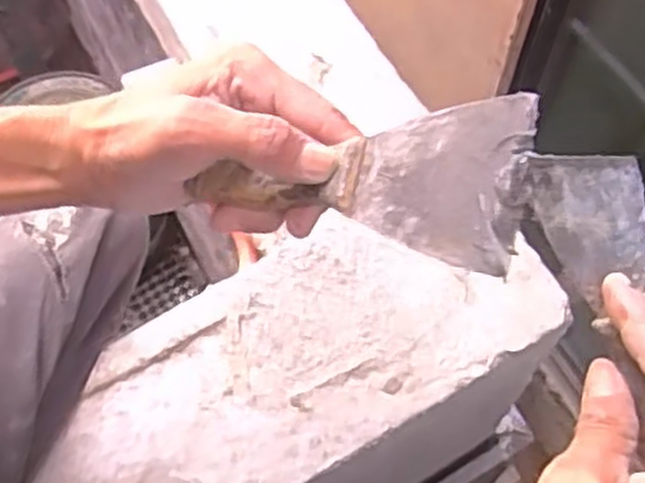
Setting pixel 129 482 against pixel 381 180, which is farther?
pixel 129 482

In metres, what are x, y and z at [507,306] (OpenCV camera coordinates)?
(0.137, 0.048, 0.609)

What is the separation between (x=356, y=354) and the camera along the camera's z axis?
59.0 cm

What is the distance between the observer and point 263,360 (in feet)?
1.928

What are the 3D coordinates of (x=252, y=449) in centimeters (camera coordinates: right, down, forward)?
(-4.5, 13.6, 56.2)

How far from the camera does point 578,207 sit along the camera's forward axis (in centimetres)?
32.5

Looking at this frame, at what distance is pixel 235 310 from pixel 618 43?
803mm

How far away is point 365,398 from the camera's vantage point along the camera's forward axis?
576 millimetres

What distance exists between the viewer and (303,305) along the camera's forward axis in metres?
0.607

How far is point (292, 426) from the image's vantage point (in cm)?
56.8

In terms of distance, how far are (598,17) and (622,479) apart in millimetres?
935

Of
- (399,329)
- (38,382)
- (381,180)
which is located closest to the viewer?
(381,180)

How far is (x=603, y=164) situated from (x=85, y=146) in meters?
0.222

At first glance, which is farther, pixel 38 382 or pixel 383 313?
pixel 383 313

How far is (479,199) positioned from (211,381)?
314 millimetres

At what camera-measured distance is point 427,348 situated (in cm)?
59.3

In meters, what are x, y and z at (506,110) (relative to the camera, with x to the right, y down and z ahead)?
(0.074, -0.053, 0.327)

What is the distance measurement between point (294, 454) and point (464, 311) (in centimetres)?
15.9

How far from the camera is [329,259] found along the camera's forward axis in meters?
0.625

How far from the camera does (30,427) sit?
20.88 inches

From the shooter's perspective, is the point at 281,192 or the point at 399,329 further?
the point at 399,329

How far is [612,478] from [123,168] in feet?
0.758

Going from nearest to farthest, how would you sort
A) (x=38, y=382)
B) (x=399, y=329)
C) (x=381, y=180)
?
1. (x=381, y=180)
2. (x=38, y=382)
3. (x=399, y=329)
